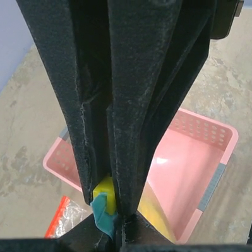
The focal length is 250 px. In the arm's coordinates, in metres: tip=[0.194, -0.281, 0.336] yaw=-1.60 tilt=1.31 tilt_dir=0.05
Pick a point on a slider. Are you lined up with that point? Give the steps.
Slider: pixel (105, 190)
Spot straight below the gripper: (176, 249)
Offset right in the image ≈ 0.012 m (measured in the arm's xy plane; from this camera angle, the point appears left of the landing spot)
Offset up in the image ≈ -0.016 m (measured in the arm's xy plane; from this camera angle, the point appears above the landing spot)
Image right, in the arm's axes = (cos(yaw), sin(yaw)) = (cos(-1.60), sin(-1.60)) = (-0.029, -1.000)
Image up, in the arm's axes = (-sin(yaw), cos(yaw)) = (1.000, -0.029)
Move = offset right × image right + offset up × image up = 0.012 × (-0.029, -1.000) + (-0.016) × (1.000, -0.029) = (-0.016, -0.012) m
Goal = tip + move = (0.194, -0.281) + (-0.016, -0.012) = (0.178, -0.293) m
Distance to move = √((-0.016)² + (-0.012)²) = 0.02000 m
Lined up (within 0.02 m)? 0.02000 ≥ 0.02, so no
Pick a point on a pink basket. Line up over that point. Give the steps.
Pink basket: pixel (208, 129)
Spot straight below the gripper: (176, 249)
Offset right in the image ≈ 0.079 m
Offset up in the image ≈ 0.187 m
Image right, in the arm's axes = (cos(yaw), sin(yaw)) = (cos(-1.60), sin(-1.60)) = (-0.029, -1.000)
Image up, in the arm's axes = (-sin(yaw), cos(yaw)) = (1.000, -0.029)
Move = offset right × image right + offset up × image up = 0.079 × (-0.029, -1.000) + 0.187 × (1.000, -0.029) = (0.185, -0.084) m
Goal = tip + move = (0.194, -0.281) + (0.185, -0.084) = (0.379, -0.365) m
Distance to move = √(0.185² + (-0.084)²) = 0.203 m
Already lined up (within 0.02 m)? 0.203 ≥ 0.02, so no
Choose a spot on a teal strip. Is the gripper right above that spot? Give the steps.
Teal strip: pixel (101, 214)
Spot straight below the gripper: (176, 249)
Offset right in the image ≈ 0.010 m (measured in the arm's xy plane; from this camera angle, the point appears left of the landing spot)
Offset up in the image ≈ -0.024 m (measured in the arm's xy plane; from this camera angle, the point appears above the landing spot)
Image right, in the arm's axes = (cos(yaw), sin(yaw)) = (cos(-1.60), sin(-1.60)) = (-0.029, -1.000)
Image up, in the arm's axes = (-sin(yaw), cos(yaw)) = (1.000, -0.029)
Move = offset right × image right + offset up × image up = 0.010 × (-0.029, -1.000) + (-0.024) × (1.000, -0.029) = (-0.024, -0.009) m
Goal = tip + move = (0.194, -0.281) + (-0.024, -0.009) = (0.170, -0.290) m
Distance to move = √((-0.024)² + (-0.009)²) = 0.026 m
Lined up (within 0.02 m)? 0.026 ≥ 0.02, so no
